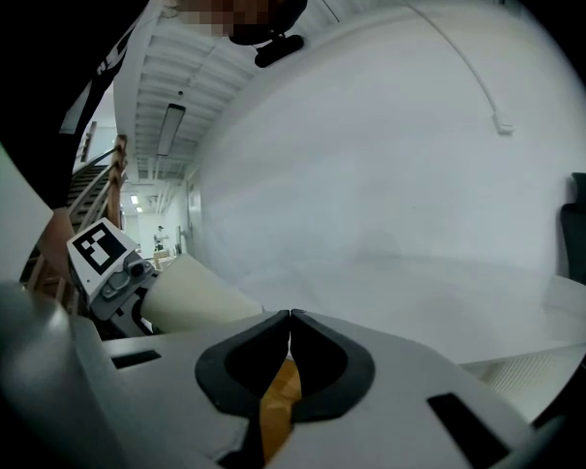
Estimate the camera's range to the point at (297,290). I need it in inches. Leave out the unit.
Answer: 36.8
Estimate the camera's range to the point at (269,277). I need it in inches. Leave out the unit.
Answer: 43.6
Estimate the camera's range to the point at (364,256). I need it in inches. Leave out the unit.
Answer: 26.2
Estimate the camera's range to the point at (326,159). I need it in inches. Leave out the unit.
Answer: 29.7
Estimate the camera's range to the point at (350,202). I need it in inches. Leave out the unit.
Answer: 27.5
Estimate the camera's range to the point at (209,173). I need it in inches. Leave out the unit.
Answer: 68.7
